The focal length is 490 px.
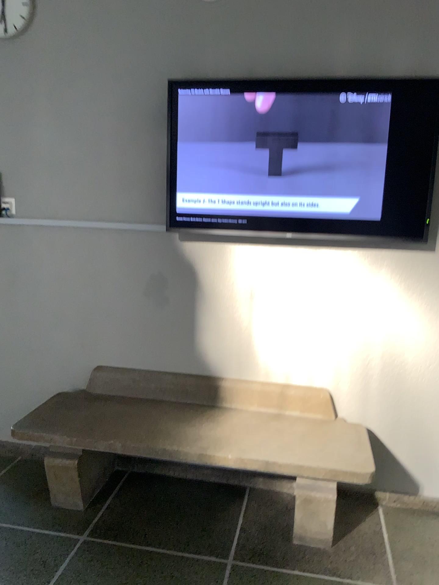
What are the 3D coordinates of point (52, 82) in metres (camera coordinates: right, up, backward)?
(-0.88, 1.09, -2.57)

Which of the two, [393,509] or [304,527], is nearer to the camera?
[304,527]

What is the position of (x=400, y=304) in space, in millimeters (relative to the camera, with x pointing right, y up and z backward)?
(890, -65, -2430)

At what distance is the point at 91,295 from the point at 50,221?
46cm

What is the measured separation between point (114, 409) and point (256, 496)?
878 millimetres

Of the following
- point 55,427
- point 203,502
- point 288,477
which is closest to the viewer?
point 288,477

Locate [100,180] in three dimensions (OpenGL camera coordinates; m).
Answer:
(-0.64, 0.59, -2.62)

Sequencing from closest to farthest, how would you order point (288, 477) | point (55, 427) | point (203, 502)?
point (288, 477), point (55, 427), point (203, 502)

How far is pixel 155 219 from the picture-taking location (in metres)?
2.59

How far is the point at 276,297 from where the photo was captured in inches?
100

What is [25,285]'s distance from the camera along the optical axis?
281 cm

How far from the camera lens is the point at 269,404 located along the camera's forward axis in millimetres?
2594

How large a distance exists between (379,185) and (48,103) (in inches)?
69.2

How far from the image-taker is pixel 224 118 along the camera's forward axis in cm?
237

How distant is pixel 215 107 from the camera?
7.76ft

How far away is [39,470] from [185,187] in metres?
1.78

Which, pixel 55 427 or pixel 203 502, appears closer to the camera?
pixel 55 427

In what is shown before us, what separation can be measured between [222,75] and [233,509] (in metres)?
2.16

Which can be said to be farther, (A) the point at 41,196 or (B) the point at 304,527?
(A) the point at 41,196

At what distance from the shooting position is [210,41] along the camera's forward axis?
2.39 metres

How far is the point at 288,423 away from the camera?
2.46 m

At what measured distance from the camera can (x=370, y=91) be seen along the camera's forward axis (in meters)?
2.22

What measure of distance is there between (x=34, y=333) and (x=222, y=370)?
1.12 metres
